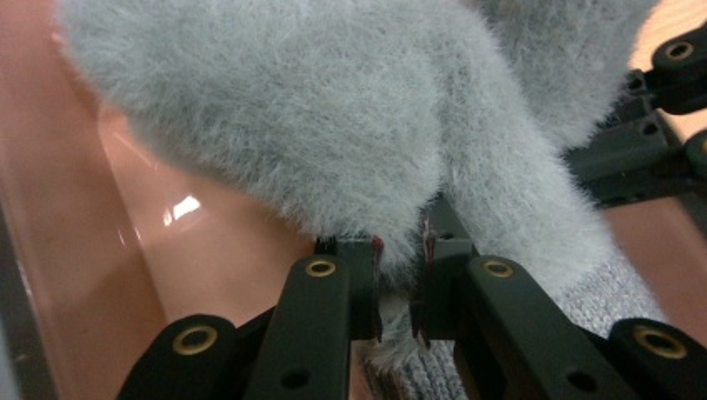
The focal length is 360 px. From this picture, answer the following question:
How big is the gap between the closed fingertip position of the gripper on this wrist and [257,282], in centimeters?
7.8

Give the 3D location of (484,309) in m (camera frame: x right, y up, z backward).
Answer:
(0.022, -0.019, -0.062)

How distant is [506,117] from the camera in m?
0.086

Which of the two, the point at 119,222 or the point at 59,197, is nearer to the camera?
the point at 59,197

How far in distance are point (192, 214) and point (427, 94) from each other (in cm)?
13.0

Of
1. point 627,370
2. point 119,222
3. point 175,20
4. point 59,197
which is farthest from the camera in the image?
point 119,222

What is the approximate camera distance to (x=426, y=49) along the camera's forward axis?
0.083m

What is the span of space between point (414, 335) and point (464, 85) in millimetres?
61

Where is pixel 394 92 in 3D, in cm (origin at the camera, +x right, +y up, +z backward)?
(0.9, 2.4, -8.0)

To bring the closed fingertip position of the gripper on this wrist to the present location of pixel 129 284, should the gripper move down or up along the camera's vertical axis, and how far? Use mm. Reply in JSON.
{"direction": "down", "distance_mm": 26}

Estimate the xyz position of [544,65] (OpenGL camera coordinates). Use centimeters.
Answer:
(4.7, 3.3, -8.8)

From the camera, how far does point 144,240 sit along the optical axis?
6.34 inches

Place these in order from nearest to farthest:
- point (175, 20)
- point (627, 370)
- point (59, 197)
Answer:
point (627, 370) < point (175, 20) < point (59, 197)

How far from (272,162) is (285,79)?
1.8cm

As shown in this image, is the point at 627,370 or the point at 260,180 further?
the point at 260,180

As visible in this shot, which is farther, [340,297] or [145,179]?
[145,179]

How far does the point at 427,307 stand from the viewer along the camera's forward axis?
3.19 inches

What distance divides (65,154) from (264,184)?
112 mm

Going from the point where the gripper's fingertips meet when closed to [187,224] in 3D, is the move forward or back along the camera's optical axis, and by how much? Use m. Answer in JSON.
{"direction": "forward", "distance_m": 0.053}

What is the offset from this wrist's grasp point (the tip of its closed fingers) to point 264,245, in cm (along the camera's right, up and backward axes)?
(-5.1, -1.4, -5.5)

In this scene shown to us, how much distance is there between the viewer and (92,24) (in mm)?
78

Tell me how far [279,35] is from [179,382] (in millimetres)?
67

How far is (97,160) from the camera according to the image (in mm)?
161

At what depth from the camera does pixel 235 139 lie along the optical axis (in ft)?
0.263

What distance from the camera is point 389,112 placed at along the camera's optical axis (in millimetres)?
80

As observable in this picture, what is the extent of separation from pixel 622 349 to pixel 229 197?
0.517ft

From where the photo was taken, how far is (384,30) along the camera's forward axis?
8.1 centimetres
